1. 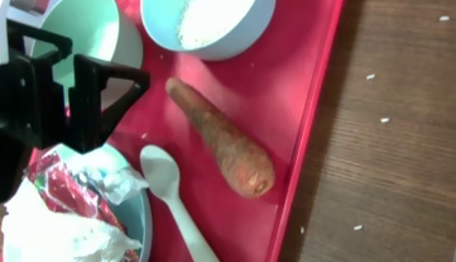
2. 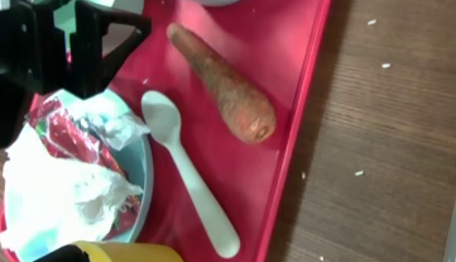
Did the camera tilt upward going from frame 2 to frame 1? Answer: yes
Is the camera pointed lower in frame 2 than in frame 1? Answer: yes
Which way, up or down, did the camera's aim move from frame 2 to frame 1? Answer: up
